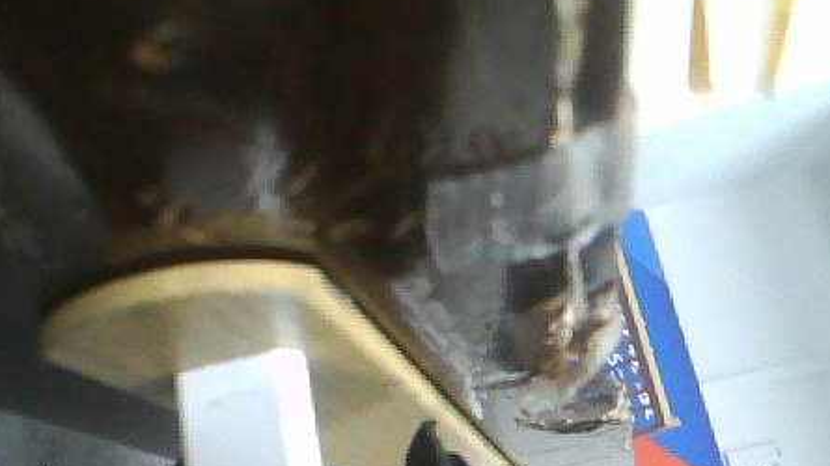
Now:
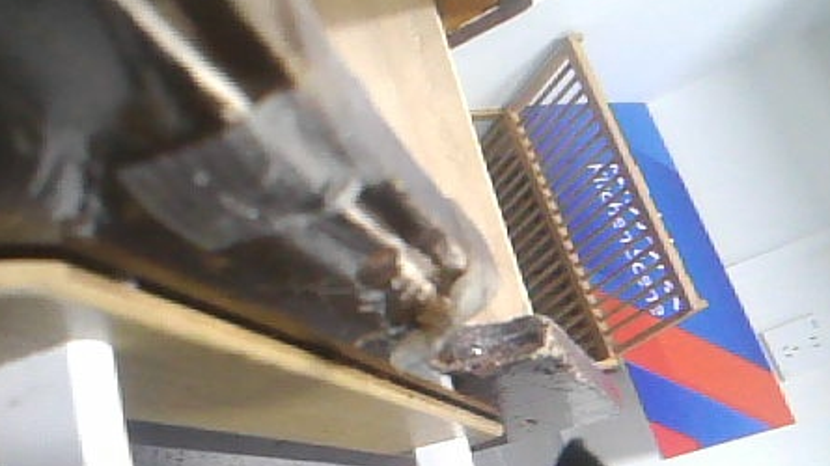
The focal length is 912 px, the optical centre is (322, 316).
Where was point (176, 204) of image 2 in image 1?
moved
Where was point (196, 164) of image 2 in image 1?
moved
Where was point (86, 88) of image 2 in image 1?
moved
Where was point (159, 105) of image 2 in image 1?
moved
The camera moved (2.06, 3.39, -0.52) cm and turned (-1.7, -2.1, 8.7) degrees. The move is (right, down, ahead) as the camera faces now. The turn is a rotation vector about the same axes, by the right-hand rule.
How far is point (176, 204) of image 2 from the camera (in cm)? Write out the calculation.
Match in image 1: it moved, so can't triangulate
Depth ≈ 7.8 cm
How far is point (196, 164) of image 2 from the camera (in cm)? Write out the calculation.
Match in image 1: it moved, so can't triangulate
Depth ≈ 7.3 cm
